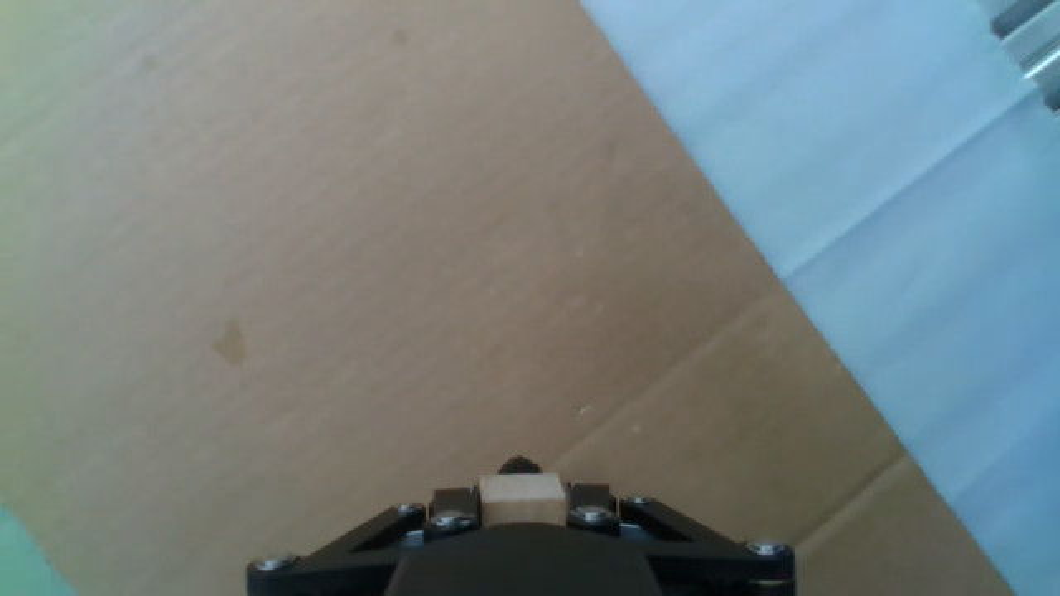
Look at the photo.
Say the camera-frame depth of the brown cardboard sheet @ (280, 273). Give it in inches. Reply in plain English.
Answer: About 11.2 in.
